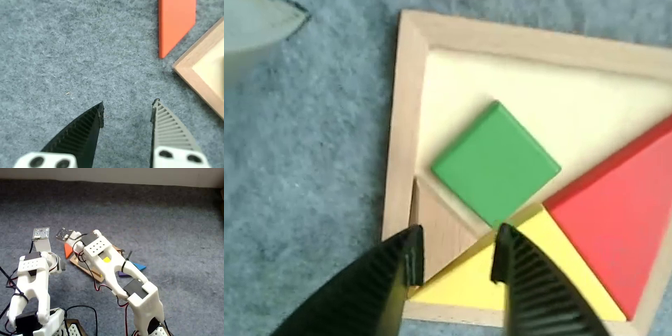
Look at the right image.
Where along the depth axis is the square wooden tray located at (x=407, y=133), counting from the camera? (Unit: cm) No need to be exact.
13 cm
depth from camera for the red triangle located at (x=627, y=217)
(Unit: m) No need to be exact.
0.15 m
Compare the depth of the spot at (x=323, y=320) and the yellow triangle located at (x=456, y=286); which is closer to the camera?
The spot at (x=323, y=320)
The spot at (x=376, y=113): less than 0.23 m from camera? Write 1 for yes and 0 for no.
1
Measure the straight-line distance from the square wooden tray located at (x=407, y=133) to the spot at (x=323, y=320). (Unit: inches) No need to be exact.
3 in
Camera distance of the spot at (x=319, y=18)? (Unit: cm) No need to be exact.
13 cm
